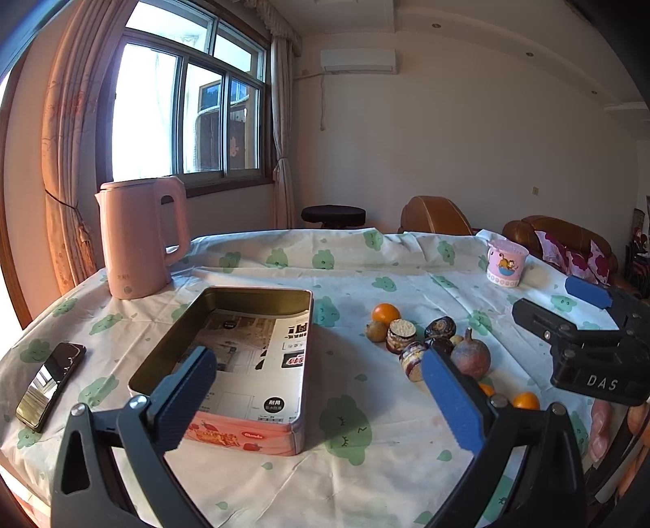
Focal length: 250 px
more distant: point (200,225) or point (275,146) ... Point (275,146)
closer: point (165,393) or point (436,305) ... Point (165,393)
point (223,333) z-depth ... 29.6 centimetres
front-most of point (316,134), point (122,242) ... Point (122,242)
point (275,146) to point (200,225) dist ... 124.3 centimetres
